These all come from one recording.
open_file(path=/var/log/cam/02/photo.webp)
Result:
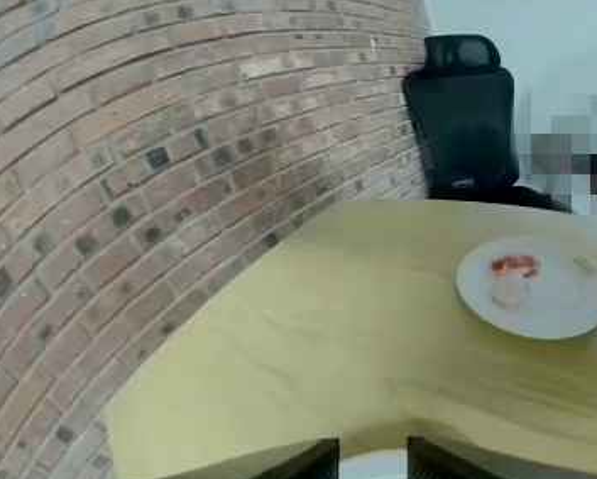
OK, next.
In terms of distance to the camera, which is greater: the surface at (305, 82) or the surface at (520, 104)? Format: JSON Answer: {"estimate": "surface at (520, 104)"}
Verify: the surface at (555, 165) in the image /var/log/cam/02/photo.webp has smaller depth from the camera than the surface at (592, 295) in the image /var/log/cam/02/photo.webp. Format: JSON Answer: {"estimate": false}
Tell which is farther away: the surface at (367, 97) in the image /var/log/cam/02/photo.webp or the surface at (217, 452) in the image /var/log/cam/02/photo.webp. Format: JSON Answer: {"estimate": "surface at (367, 97) in the image /var/log/cam/02/photo.webp"}
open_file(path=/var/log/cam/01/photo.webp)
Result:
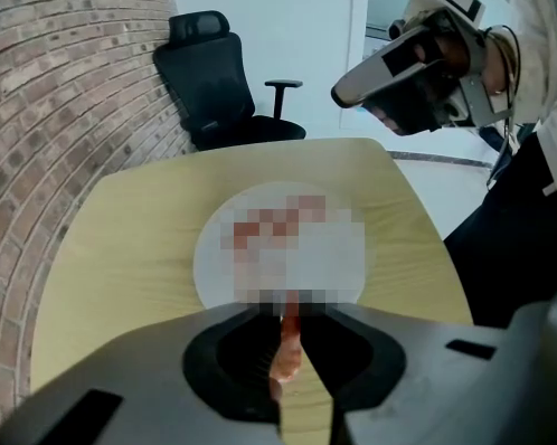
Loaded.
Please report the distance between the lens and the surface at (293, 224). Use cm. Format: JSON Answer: {"estimate_cm": 16.5}
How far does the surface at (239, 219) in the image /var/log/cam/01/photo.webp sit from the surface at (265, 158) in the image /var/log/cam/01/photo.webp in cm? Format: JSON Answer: {"estimate_cm": 11.7}
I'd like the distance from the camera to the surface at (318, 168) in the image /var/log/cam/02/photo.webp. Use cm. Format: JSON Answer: {"estimate_cm": 79.1}
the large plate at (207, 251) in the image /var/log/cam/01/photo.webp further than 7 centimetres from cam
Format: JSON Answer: {"estimate": true}
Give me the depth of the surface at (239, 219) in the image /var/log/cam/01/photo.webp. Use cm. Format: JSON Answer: {"estimate_cm": 17.2}
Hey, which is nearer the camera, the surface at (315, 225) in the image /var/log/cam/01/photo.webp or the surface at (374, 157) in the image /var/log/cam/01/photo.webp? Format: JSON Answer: {"estimate": "surface at (315, 225) in the image /var/log/cam/01/photo.webp"}
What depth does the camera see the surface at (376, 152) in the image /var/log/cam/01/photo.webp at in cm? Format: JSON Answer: {"estimate_cm": 22.6}
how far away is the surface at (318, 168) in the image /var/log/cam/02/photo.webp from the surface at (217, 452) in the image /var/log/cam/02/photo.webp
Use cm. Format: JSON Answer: {"estimate_cm": 74.0}
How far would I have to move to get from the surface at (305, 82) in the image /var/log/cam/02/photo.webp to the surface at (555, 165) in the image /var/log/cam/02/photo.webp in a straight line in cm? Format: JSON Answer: {"estimate_cm": 119.9}
